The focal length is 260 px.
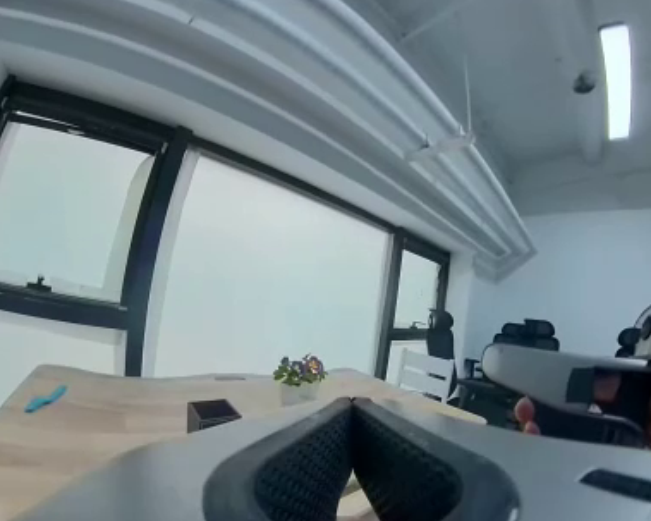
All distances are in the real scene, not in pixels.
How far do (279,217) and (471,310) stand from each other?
212.1cm

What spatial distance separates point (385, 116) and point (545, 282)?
9.476 ft

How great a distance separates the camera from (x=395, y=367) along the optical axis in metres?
2.049

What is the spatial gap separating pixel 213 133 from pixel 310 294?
1055mm

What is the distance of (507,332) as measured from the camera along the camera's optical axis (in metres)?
2.361

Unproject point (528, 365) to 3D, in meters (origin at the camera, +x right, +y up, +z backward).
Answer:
(0.116, -0.060, -0.116)

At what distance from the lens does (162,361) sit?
109.9 centimetres

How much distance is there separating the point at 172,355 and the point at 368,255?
4.727 ft

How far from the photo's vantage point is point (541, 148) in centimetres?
243.3

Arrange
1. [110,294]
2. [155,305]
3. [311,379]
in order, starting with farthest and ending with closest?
[155,305] → [110,294] → [311,379]

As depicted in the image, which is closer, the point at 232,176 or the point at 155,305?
the point at 155,305

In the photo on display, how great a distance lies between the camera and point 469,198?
5.833ft

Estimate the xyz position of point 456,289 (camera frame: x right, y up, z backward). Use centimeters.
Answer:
(134.4, -29.5, -245.8)

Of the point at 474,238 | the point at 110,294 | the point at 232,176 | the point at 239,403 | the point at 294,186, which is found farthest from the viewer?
the point at 474,238

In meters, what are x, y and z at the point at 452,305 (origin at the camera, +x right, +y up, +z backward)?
(1.308, -0.456, -2.453)

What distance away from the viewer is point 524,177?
2897mm

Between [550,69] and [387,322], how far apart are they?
259.0cm

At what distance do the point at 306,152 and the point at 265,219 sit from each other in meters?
0.450

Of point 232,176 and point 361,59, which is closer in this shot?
point 361,59

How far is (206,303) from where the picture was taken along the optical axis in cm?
125.2

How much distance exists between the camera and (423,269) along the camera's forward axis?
236.6cm

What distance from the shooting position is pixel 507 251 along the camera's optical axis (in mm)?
2844
